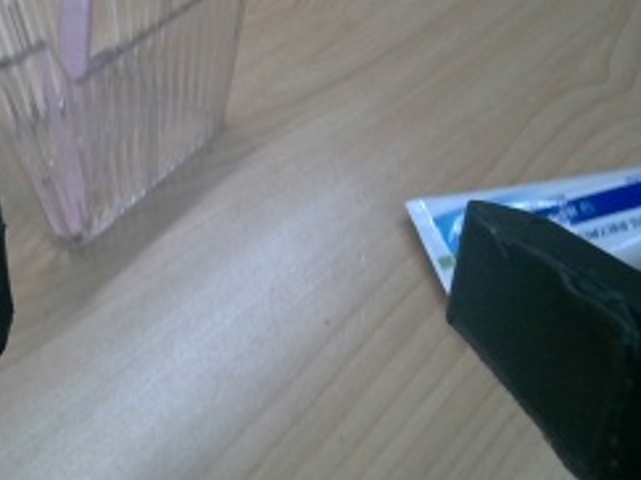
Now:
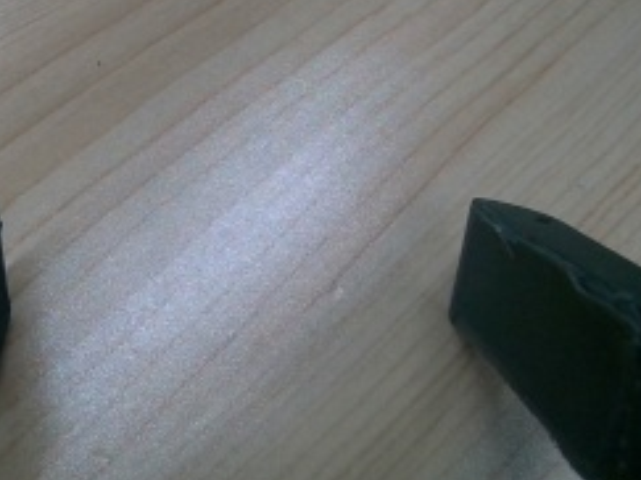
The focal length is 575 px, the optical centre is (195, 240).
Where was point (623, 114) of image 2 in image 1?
out of view
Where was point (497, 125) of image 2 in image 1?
out of view
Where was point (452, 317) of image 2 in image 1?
on the gripper
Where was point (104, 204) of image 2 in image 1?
out of view
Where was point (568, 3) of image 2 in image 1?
[492, 460]
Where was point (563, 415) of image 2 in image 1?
on the gripper
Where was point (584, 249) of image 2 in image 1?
on the gripper
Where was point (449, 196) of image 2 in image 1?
out of view
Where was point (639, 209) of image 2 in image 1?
out of view
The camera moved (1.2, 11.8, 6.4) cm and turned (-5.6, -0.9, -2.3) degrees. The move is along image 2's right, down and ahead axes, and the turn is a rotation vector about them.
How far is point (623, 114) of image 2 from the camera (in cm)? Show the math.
Same point in image 1: out of view, so can't triangulate
Depth ≈ 12.5 cm
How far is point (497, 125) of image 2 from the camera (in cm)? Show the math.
Same point in image 1: out of view, so can't triangulate
Depth ≈ 12.3 cm
